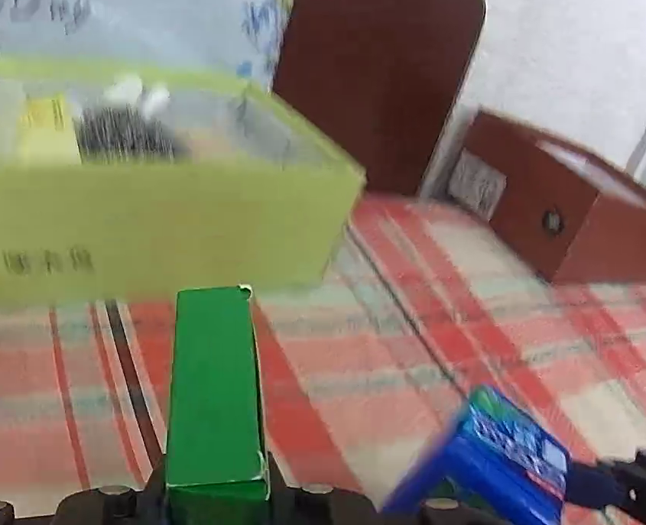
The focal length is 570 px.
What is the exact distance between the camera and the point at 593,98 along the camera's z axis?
0.716 meters

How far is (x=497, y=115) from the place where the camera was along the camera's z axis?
0.610 metres

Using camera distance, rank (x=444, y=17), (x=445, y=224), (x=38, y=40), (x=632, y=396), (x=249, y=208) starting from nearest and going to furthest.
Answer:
(x=249, y=208) < (x=38, y=40) < (x=632, y=396) < (x=444, y=17) < (x=445, y=224)

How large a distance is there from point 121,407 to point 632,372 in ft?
1.498

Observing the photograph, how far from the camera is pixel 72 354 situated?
25.3 cm

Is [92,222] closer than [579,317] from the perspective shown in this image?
Yes

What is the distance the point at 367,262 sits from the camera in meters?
0.436

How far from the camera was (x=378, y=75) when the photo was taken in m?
0.499

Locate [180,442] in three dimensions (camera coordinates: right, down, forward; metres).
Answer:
(-0.027, 0.034, 0.101)

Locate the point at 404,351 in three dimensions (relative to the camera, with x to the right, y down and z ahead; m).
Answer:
(0.053, 0.057, 0.363)

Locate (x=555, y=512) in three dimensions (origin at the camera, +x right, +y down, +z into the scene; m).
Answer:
(0.084, 0.082, 0.172)

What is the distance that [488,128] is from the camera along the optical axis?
59.1cm

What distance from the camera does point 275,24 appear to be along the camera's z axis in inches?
16.66

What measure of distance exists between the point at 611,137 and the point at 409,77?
460 millimetres

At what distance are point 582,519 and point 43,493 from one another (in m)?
0.294

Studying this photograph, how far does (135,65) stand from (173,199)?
0.162 meters

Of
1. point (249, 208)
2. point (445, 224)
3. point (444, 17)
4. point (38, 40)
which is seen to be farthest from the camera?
point (445, 224)

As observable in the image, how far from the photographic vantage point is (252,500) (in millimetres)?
96

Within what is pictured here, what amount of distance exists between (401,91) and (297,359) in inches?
12.32

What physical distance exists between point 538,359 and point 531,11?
39.6cm

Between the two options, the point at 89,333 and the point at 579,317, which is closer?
the point at 89,333

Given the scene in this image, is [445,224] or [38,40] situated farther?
[445,224]

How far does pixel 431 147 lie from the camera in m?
0.581
